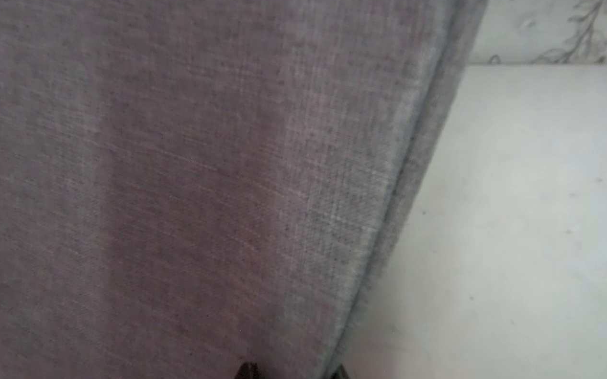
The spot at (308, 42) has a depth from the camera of 7 cm.
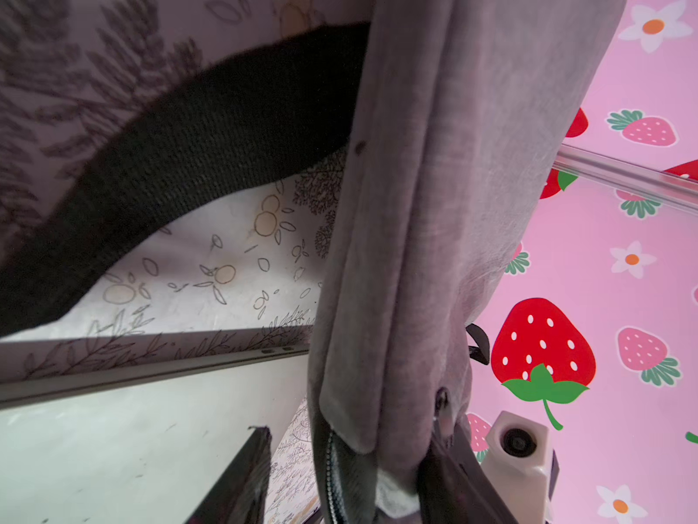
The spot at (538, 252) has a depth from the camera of 61 cm.
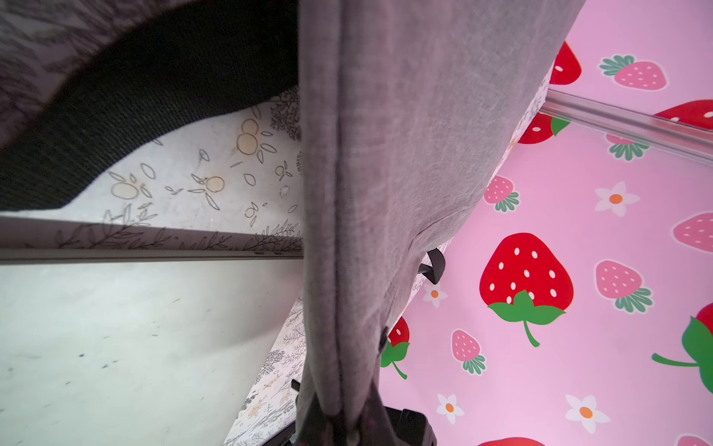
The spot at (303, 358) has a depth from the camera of 30 cm.
